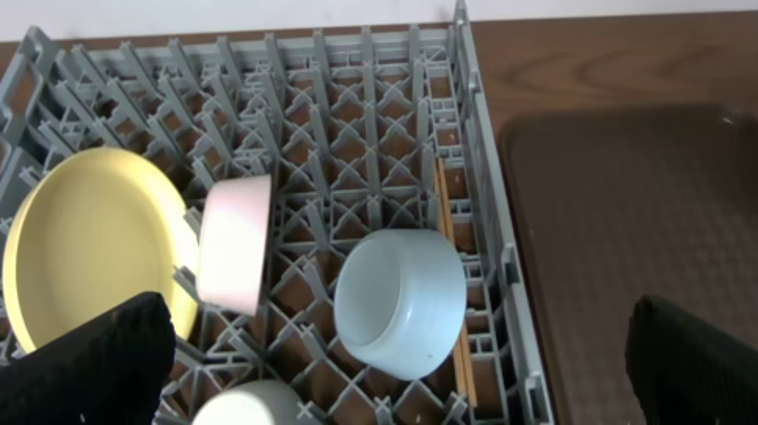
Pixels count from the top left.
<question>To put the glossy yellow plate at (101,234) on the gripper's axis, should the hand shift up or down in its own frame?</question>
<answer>Down</answer>
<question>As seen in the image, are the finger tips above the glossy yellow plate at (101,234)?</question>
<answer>No</answer>
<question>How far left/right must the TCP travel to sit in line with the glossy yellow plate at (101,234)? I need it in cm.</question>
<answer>Left by 23.1 cm</answer>
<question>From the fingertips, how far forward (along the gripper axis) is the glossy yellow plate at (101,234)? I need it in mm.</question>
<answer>Approx. 257 mm</answer>
